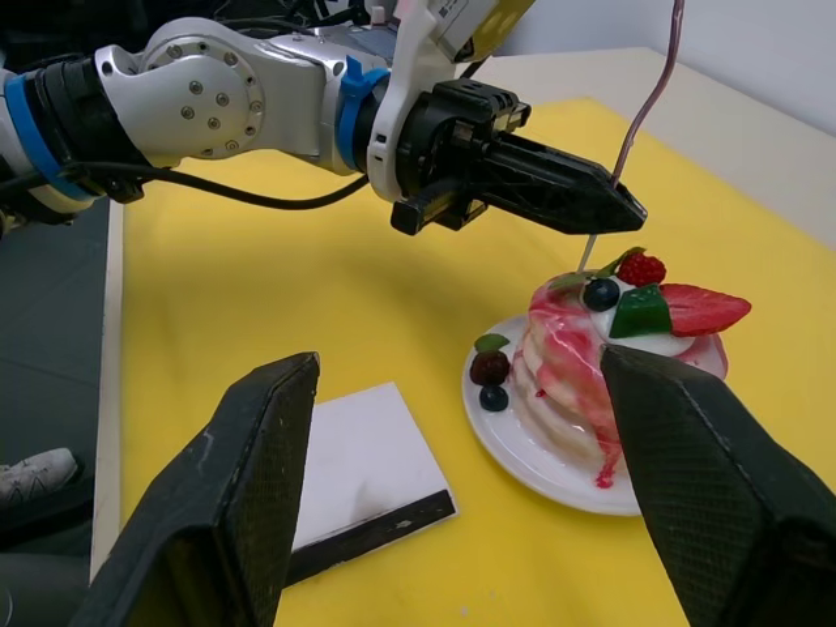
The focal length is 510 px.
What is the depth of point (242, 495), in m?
0.062
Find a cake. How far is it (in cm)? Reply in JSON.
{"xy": [622, 303], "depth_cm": 20.1}
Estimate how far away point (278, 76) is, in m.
0.243
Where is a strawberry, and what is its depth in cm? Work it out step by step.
Location: (700, 312)
Edges: (670, 310), (750, 310)
Size in the image = 750 - 670 = 80 px
Physical size ≈ 3.0 cm
Distance from the camera = focal length · physical size / size in the image = 510 · 3.0 / 80 = 19.1 cm
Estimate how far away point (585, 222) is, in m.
0.224
